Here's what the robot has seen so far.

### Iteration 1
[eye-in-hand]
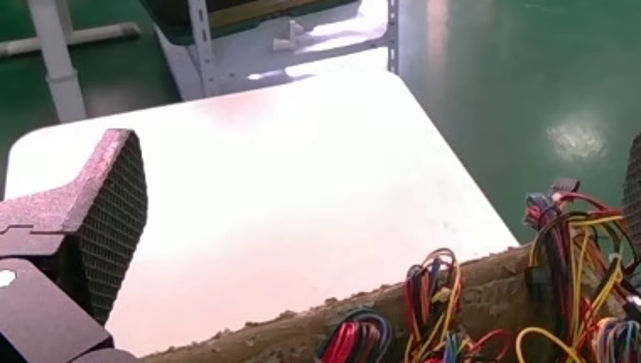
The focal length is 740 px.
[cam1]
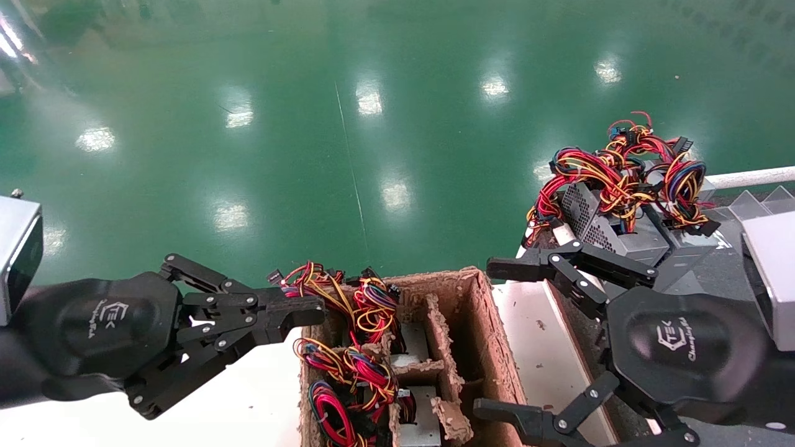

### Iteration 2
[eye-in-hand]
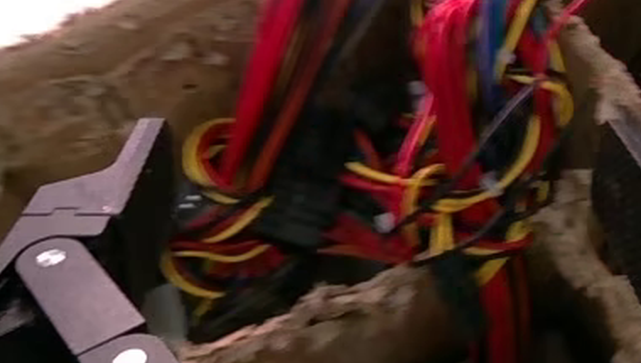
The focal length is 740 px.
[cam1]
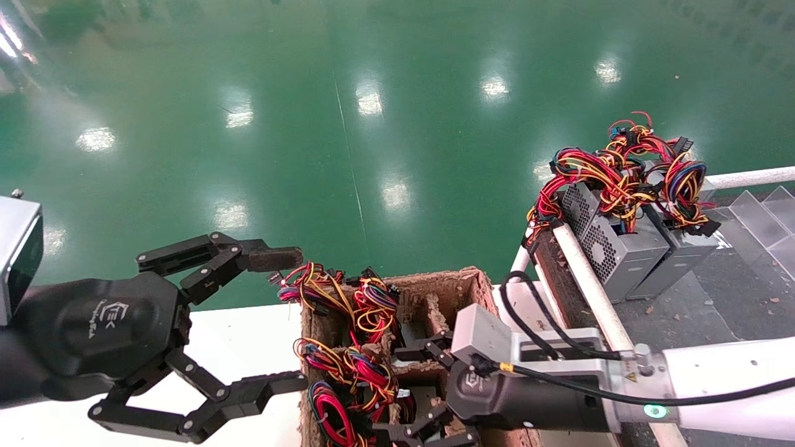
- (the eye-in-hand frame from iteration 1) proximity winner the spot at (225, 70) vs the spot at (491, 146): The spot at (225, 70)
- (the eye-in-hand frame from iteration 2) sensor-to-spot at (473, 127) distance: 0.18m
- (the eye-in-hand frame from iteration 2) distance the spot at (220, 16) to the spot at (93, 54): 0.04m
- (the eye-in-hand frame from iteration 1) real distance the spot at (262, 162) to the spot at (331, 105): 0.16m
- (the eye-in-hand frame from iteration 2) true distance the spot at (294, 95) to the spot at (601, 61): 0.09m
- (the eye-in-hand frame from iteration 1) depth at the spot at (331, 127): 1.03m
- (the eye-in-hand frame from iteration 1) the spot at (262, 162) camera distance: 0.98m
